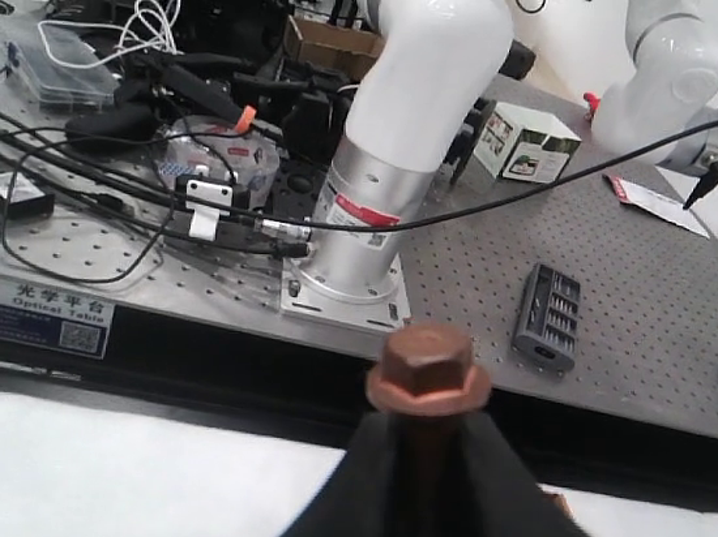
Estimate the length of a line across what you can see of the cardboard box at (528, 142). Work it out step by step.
Physical size ~ 12.7 cm
Edge pixels: (512, 179), (542, 112)
Size in pixels = sqrt((542 - 512)**2 + (179 - 112)**2) = 73 px
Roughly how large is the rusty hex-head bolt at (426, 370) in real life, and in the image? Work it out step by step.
Physical size ~ 1.9 cm
Edge pixels: (371, 370), (484, 370)
Size in pixels = 484 - 371 = 113 px
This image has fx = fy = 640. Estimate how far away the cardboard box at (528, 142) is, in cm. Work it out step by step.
Distance from the camera = focal length * physical size / size in pixels = 640 * 12.7 / 73 = 111.3 cm
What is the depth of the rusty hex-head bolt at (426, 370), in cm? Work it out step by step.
Distance from the camera = focal length * physical size / size in pixels = 640 * 1.9 / 113 = 10.8 cm
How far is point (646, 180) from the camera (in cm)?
137.3
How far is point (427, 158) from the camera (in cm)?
55.9
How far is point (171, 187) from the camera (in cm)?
61.9
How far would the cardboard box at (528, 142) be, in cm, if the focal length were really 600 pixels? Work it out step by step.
Distance from the camera = focal length * physical size / size in pixels = 600 * 12.7 / 73 = 104.4 cm
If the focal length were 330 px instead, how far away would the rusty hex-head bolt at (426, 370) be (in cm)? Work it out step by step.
Distance from the camera = focal length * physical size / size in pixels = 330 * 1.9 / 113 = 5.5 cm
